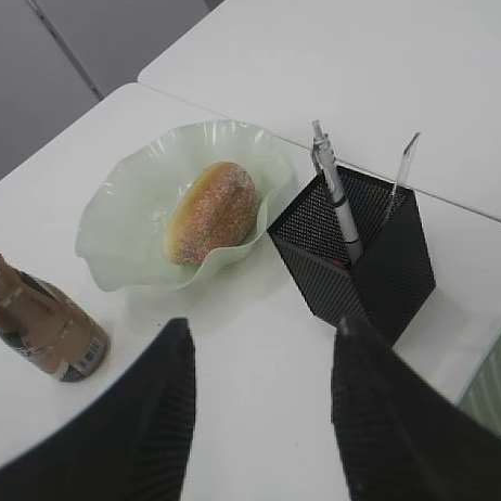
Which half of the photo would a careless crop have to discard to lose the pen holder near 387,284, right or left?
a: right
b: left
a
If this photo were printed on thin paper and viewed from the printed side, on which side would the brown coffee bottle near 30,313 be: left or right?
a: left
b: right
a
